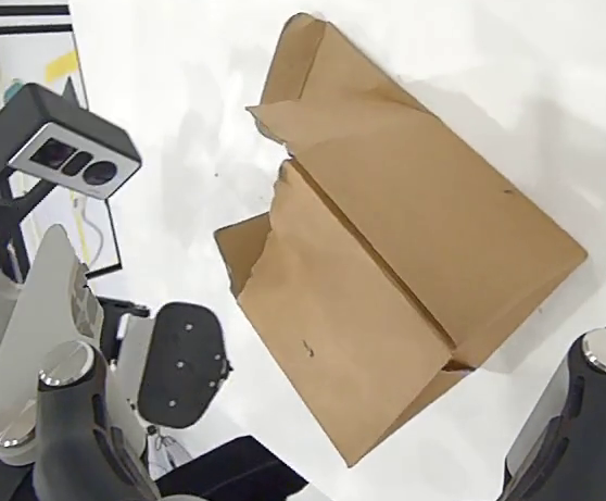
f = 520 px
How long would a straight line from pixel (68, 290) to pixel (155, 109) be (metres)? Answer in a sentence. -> From pixel (68, 290) to pixel (155, 109) it is 0.370 metres.
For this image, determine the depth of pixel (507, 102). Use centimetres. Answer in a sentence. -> The camera sees pixel (507, 102) at a depth of 18.5 centimetres.
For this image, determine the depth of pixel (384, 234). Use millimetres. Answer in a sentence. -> Pixel (384, 234) has a depth from the camera of 152 millimetres.
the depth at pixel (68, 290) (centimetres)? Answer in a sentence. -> In this image, the depth of pixel (68, 290) is roughly 11.4 centimetres.
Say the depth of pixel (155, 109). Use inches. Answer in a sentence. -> Measured from the camera, pixel (155, 109) is 17.7 inches away.
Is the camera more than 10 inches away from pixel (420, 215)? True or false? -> false
